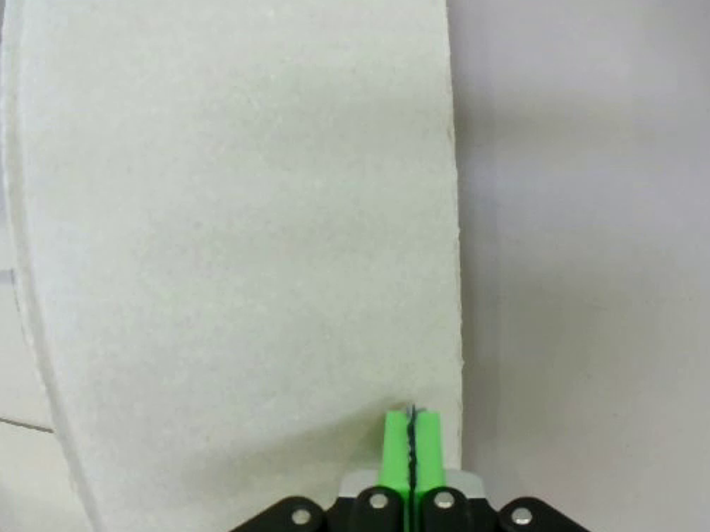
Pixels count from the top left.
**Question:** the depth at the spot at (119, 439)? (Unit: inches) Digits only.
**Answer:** 4.6

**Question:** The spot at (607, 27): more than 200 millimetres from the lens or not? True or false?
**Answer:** False

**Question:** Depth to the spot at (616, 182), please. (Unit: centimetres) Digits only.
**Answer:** 16.3

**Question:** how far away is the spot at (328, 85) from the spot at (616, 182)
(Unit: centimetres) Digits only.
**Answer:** 10.9

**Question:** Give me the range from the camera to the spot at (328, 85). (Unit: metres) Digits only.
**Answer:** 0.125

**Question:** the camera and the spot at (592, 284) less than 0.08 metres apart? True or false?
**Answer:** False

